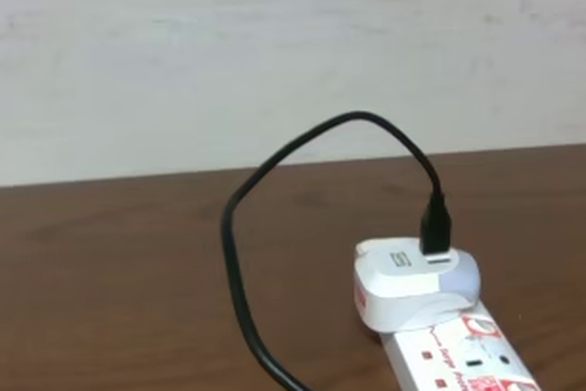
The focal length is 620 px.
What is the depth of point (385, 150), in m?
0.629
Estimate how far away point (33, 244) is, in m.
0.487
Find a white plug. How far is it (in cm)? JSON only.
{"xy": [416, 288], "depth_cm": 34.0}
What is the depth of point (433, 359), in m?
0.324
